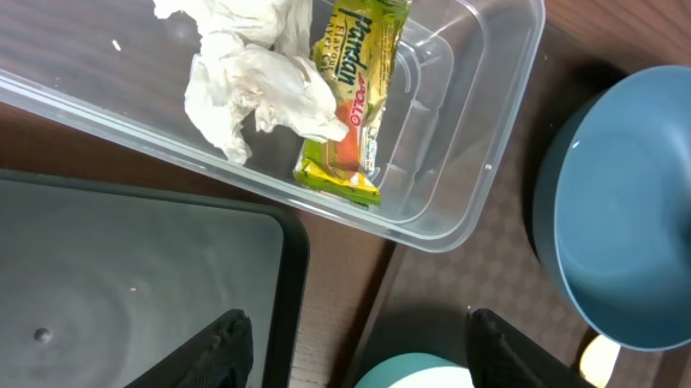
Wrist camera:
(1) Verify: the surface at (380, 383) has smaller depth from the camera than the surface at (660, 35). Answer yes or no.
Solution: yes
(2) Which is closer to the camera if you compare the surface at (529, 316) and the surface at (550, 172)?
Solution: the surface at (550, 172)
(3) Let me check the distance from the surface at (550, 172) to the surface at (383, 154).
Solution: 4.4 in
